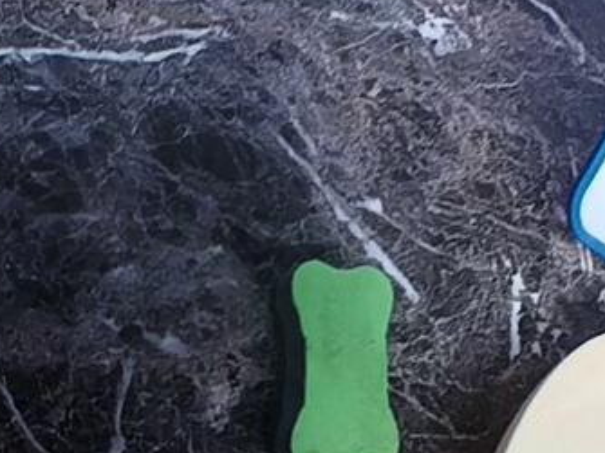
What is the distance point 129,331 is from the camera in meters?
0.19

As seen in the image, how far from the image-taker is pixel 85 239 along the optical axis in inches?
7.79

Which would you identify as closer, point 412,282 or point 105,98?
point 105,98

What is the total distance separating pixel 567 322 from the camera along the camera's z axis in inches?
10.92

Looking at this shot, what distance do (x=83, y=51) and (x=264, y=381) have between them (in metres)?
0.14

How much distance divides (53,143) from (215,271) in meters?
0.07

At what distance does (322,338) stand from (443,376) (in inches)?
2.66

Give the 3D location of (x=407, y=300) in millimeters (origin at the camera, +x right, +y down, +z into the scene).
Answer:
(42, 29, 242)

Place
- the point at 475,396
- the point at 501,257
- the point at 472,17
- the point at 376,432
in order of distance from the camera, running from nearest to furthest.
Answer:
the point at 376,432
the point at 475,396
the point at 501,257
the point at 472,17

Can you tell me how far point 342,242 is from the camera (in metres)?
0.24

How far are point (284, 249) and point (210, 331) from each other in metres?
0.04

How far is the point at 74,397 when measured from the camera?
180 millimetres

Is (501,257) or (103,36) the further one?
(501,257)

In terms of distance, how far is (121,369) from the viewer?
7.45 inches

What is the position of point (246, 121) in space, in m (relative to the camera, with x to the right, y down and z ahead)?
(-0.021, -0.041, 0.239)

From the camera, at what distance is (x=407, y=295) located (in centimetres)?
24.3

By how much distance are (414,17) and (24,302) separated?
0.23 meters

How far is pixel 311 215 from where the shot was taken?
237 mm

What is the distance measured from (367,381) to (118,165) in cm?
11.4

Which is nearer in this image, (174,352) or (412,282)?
(174,352)

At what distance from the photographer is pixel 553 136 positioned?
31.6 centimetres

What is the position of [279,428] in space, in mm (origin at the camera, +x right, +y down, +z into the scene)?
(-6, 64, 190)

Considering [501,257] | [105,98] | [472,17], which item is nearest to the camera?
[105,98]
